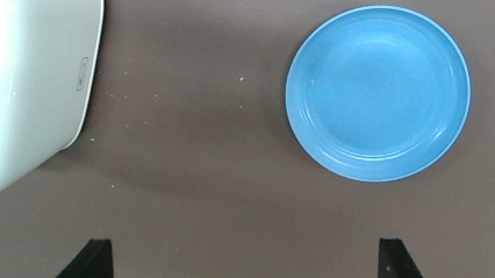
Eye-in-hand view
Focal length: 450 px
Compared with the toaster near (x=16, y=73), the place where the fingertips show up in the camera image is lower.
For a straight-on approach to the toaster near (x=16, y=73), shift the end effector 8.0 inches left and 1.9 inches up.
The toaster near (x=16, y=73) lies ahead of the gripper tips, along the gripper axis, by 8.1 inches.
